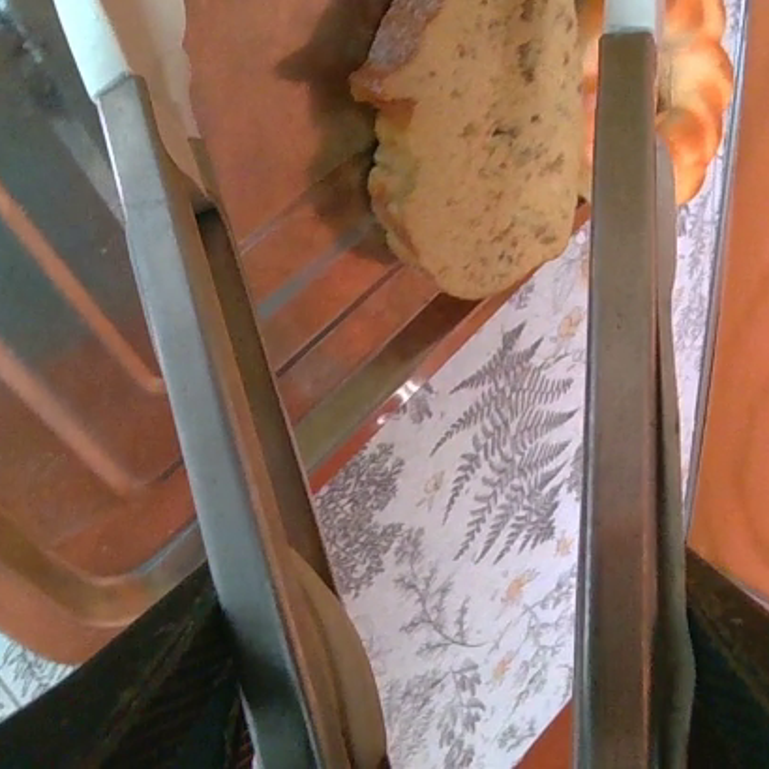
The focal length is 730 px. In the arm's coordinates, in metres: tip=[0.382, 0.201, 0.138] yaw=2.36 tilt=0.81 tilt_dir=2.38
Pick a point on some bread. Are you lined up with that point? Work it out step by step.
Bread: at (469, 75)
Going straight down, the gripper lands at: (62, 305)
Gap right in the picture ≈ 0.118 m
Gap up in the picture ≈ 0.042 m
Picture right, in the arm's axes = (cos(yaw), sin(yaw)) = (cos(2.36), sin(2.36)) = (-0.710, 0.704)
Picture up, in the arm's axes = (-sin(yaw), cos(yaw)) = (-0.704, -0.710)
Move = gap right × picture right + gap up × picture up = 0.118 × (-0.710, 0.704) + 0.042 × (-0.704, -0.710) = (-0.113, 0.053) m
New position = tip + move = (0.382, 0.201) + (-0.113, 0.053) = (0.269, 0.254) m
Distance to move = √((-0.113)² + 0.053²) = 0.125 m
Lined up (within 0.02 m)? 0.125 ≥ 0.02, so no
